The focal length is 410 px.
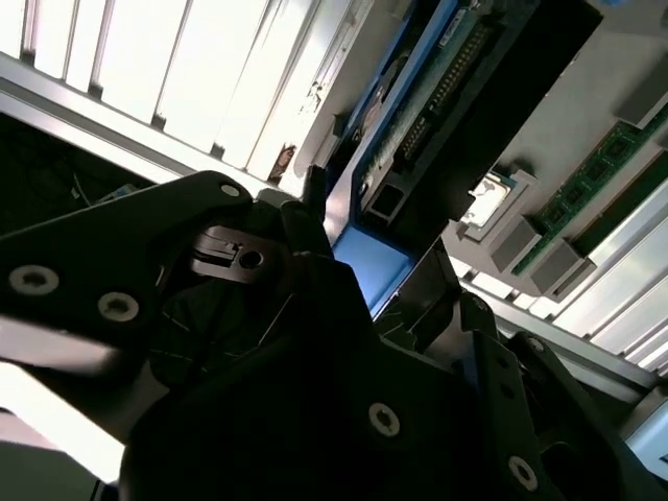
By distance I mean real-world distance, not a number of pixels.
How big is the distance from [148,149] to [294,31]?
121mm

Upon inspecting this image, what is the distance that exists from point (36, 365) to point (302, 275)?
5.0 centimetres

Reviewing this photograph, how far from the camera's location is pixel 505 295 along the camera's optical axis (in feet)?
1.034

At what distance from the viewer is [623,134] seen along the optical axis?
0.230 metres

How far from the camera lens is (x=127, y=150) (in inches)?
10.53

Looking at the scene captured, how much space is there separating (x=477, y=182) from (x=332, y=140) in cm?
14.1

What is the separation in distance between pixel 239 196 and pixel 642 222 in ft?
0.963

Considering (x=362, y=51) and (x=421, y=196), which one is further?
(x=362, y=51)

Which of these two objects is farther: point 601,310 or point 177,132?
point 601,310

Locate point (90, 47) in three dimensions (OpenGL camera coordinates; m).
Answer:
(-0.140, 0.116, -0.236)

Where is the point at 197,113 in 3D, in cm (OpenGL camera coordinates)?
(-8.3, 8.4, -25.4)

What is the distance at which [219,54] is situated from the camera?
0.236m

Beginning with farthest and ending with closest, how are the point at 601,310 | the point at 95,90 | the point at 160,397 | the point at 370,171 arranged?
the point at 601,310 → the point at 95,90 → the point at 370,171 → the point at 160,397

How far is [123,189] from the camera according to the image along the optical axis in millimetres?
1187

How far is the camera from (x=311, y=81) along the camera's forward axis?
242mm

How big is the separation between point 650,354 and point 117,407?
1.356 feet

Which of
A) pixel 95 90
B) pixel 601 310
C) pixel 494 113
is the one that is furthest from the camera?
pixel 601 310

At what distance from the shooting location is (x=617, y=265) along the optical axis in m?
0.298

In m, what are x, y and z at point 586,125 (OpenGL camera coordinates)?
(0.148, 0.072, -0.239)

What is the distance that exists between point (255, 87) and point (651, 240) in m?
0.288

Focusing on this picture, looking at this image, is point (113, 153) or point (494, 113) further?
point (113, 153)

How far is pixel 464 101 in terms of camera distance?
95mm

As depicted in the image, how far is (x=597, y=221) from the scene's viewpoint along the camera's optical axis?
10.56 inches
